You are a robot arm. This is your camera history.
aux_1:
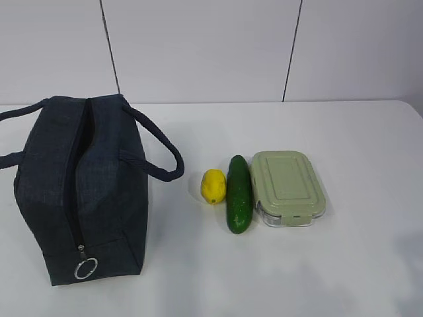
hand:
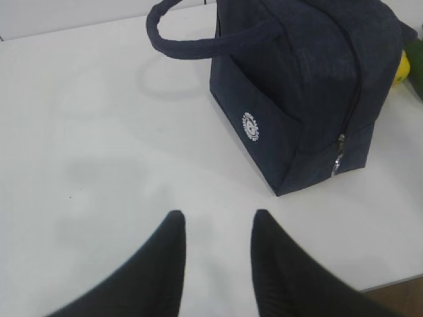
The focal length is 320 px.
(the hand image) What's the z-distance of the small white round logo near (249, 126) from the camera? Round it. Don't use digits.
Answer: Thirty-nine centimetres.
